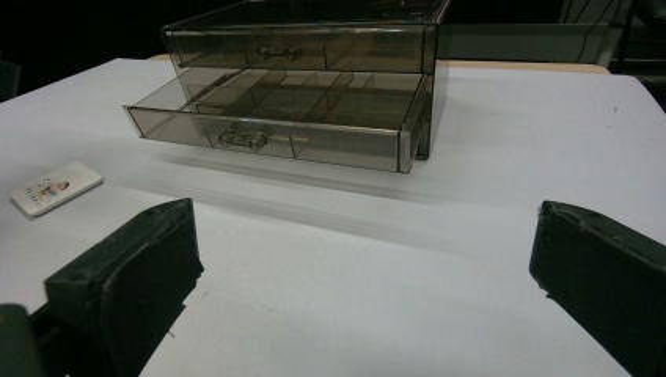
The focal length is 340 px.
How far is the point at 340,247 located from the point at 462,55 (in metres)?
1.60

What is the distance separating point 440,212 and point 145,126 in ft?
0.78

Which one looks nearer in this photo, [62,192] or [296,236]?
[296,236]

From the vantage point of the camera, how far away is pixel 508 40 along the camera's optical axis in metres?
1.44

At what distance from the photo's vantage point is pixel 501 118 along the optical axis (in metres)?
0.32

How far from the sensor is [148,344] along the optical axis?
0.07 metres

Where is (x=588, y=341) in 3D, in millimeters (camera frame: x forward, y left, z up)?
(151, -114, -69)

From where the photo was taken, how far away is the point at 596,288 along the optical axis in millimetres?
71

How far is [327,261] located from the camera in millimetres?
203

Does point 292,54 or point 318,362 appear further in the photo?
point 292,54

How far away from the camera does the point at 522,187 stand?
0.779 feet

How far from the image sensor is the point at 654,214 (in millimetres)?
206

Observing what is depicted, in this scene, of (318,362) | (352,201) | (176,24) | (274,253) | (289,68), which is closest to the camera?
(318,362)

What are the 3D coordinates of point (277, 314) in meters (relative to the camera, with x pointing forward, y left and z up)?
(0.178, 0.029, -0.066)

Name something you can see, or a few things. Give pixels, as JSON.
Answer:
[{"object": "smoky transparent plastic drawer box", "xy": [307, 87]}]

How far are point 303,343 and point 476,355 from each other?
7.9 cm

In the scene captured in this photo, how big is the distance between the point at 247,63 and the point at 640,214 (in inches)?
11.56

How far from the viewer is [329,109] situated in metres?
0.28
